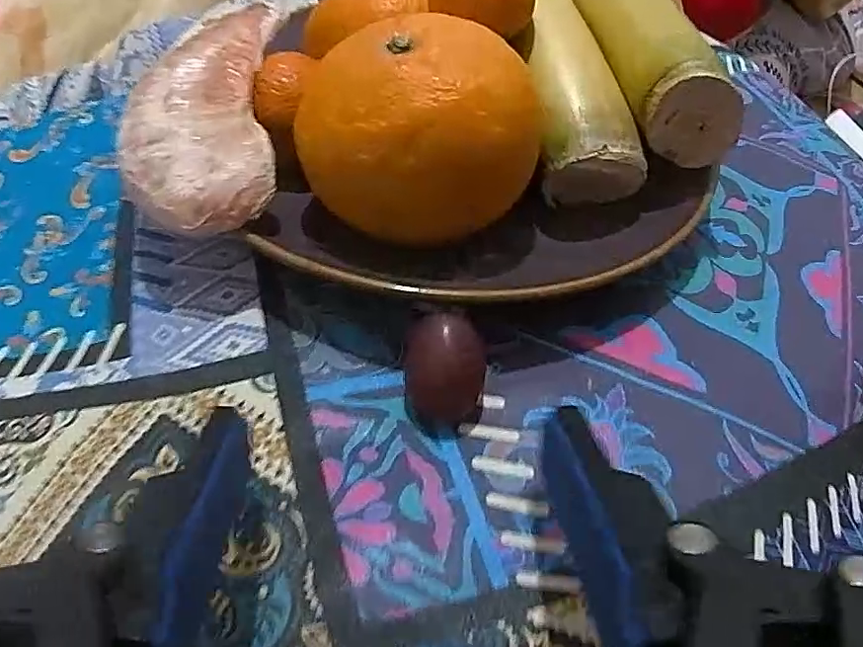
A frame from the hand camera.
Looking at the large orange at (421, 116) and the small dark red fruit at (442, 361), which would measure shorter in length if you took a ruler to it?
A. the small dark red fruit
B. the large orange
A
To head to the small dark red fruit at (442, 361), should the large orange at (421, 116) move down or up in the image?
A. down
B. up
A
